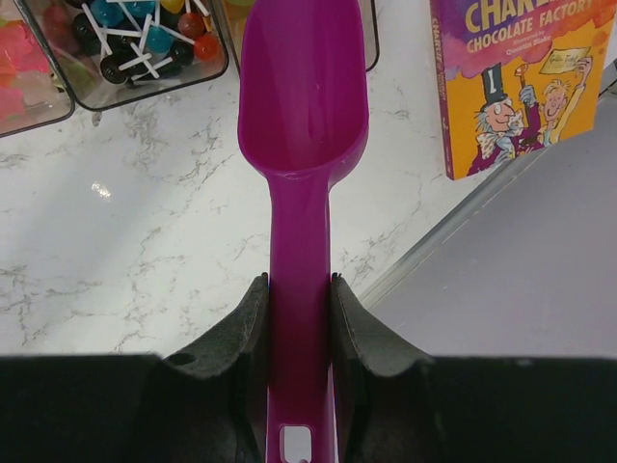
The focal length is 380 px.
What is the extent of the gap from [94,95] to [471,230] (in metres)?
0.367

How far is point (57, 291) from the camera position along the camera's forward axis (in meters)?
0.302

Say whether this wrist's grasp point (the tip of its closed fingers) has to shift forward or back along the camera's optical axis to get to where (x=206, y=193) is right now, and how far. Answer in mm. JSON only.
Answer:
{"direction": "forward", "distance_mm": 141}

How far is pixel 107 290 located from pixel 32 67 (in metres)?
0.177

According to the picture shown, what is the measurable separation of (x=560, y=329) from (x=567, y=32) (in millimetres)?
228

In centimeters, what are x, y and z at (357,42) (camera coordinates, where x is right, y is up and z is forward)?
(2.2, 8.2, 16.2)

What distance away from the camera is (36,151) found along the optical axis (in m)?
0.245

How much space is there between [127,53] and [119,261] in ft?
0.522

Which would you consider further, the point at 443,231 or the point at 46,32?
the point at 443,231

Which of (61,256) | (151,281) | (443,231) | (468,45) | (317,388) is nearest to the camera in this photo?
(317,388)

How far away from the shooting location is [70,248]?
0.938ft

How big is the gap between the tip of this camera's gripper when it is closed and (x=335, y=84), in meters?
0.087

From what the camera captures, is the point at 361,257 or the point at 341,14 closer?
the point at 341,14

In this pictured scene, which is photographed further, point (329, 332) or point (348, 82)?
point (348, 82)

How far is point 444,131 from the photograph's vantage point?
12.07 inches

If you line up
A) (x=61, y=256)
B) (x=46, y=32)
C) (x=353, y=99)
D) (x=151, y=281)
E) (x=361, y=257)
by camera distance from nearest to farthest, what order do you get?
1. (x=353, y=99)
2. (x=46, y=32)
3. (x=61, y=256)
4. (x=151, y=281)
5. (x=361, y=257)

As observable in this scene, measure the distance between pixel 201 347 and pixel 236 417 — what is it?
0.061 ft

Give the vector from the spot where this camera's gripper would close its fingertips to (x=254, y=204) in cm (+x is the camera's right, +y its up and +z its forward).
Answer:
(-4.0, 4.3, 15.6)

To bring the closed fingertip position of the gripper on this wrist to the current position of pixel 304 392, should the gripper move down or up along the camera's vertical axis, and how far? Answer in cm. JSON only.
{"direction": "down", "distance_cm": 3.1}

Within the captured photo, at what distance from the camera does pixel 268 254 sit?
1.095 ft

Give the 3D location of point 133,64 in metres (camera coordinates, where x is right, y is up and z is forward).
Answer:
(-0.102, 0.099, 0.219)

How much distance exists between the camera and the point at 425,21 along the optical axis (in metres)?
0.263

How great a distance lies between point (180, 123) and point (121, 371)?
0.825 ft

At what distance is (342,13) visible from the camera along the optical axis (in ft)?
0.545

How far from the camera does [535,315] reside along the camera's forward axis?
1.062 feet

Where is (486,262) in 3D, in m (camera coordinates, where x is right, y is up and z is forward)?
(0.183, -0.031, 0.382)

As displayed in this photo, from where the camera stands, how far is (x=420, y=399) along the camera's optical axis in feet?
0.139
